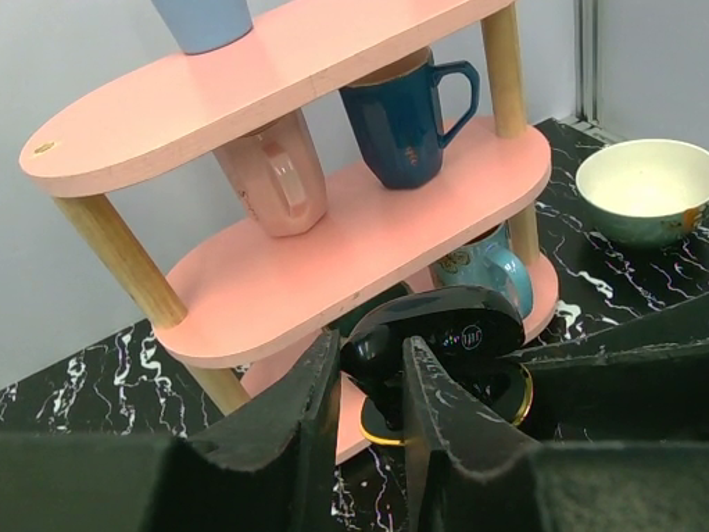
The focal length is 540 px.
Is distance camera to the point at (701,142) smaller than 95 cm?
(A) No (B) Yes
(B)
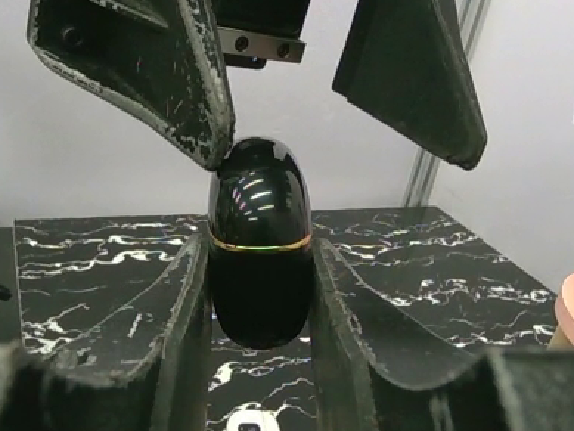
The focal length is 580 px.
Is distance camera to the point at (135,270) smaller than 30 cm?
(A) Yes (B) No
(B)
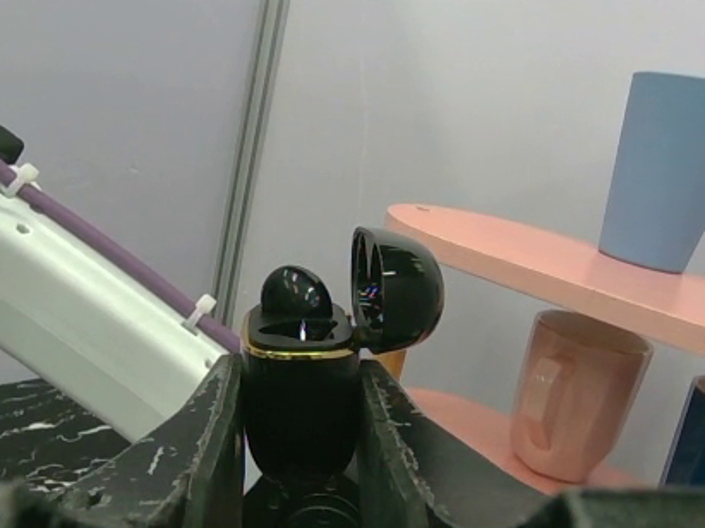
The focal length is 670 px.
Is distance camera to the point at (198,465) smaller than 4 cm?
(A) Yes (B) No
(B)
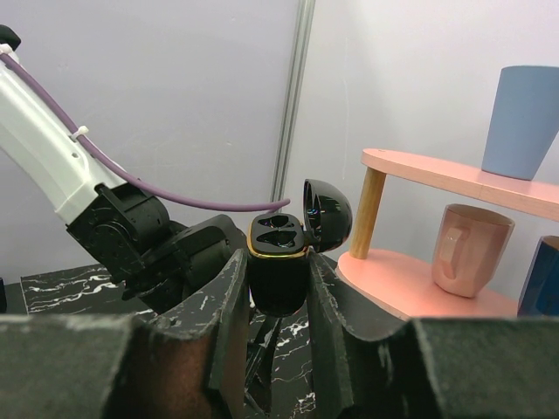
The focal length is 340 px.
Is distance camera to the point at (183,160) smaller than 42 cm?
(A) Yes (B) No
(B)
